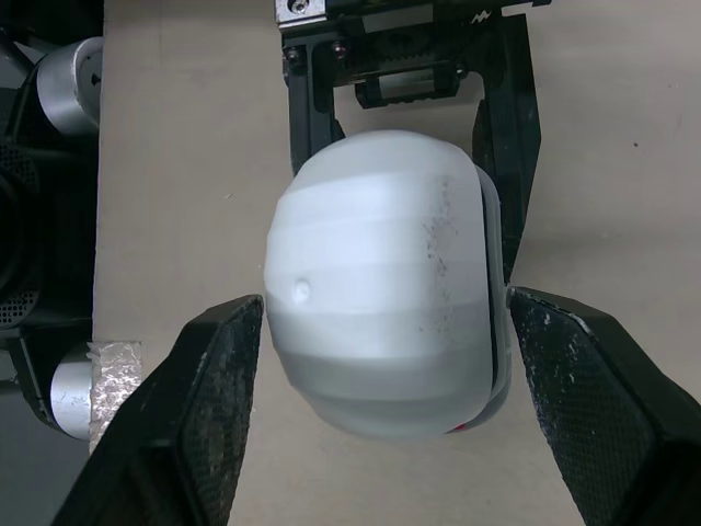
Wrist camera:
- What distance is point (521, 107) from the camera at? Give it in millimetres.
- about 120 millimetres
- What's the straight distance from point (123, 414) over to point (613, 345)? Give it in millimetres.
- about 74 millimetres
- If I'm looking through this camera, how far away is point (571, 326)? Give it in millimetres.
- about 74 millimetres
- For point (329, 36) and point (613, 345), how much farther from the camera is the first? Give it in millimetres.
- about 57 millimetres
